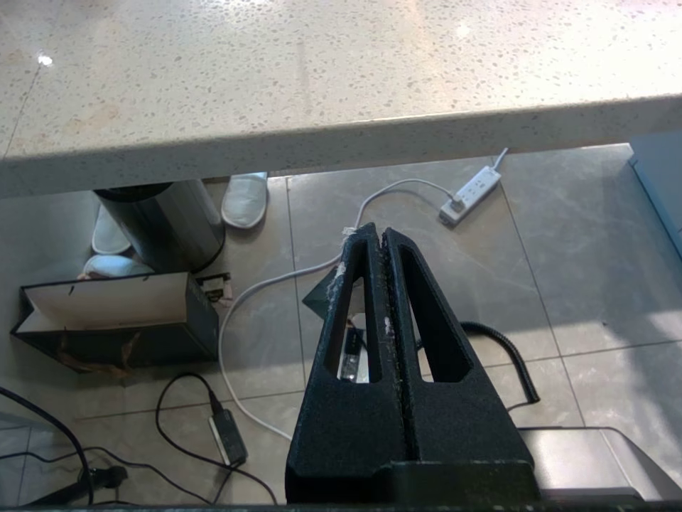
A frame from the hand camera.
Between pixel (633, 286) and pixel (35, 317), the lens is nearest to pixel (35, 317).
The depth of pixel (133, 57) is 0.32 m.
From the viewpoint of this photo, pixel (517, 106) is 0.31 m away.
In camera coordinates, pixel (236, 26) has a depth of 0.34 m.
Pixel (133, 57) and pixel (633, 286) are 1.27 m apart.
